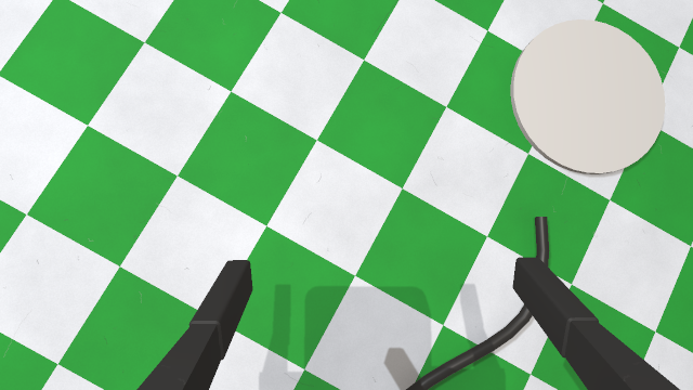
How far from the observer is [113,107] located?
240 mm

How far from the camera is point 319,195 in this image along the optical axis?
244 millimetres

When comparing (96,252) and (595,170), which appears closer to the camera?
(96,252)

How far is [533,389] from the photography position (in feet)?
0.79

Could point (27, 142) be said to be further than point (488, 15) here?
No

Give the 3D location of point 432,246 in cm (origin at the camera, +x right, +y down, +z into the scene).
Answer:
(5.1, 3.0, 24.6)

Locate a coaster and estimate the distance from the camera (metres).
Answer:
[587, 96], 0.262 metres

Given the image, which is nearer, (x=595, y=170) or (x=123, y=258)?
(x=123, y=258)

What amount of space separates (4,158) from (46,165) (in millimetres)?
22

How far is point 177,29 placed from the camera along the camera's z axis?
0.25m

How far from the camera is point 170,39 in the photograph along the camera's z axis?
0.814ft

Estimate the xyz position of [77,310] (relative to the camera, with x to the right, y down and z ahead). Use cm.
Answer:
(-14.6, 6.2, 22.6)

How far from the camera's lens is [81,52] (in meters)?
0.24

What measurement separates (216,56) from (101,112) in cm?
7.3

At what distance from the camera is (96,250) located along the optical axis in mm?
230

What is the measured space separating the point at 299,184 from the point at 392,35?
11.0 centimetres

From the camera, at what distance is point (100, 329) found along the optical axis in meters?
0.23

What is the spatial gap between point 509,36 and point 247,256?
21.2 centimetres
